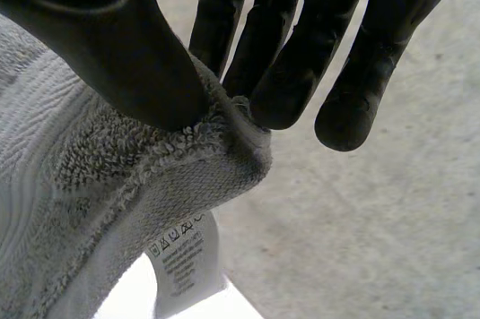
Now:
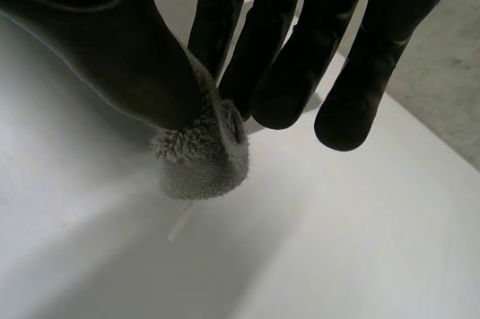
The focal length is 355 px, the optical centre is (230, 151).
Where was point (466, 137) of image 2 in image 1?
[273, 309]
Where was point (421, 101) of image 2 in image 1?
[241, 276]
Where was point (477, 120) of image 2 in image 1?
[279, 297]
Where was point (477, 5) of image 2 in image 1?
[275, 213]
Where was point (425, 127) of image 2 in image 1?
[243, 299]
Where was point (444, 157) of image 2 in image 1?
out of view
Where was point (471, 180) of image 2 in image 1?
out of view
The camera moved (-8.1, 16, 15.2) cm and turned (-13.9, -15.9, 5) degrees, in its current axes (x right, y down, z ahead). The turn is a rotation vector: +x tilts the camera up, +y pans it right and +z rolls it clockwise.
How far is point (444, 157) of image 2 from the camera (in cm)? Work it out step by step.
Same point in image 1: out of view, so can't triangulate
Estimated depth: about 56.2 cm
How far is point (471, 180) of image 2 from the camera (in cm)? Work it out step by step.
Same point in image 1: out of view, so can't triangulate
Estimated depth: about 55.2 cm
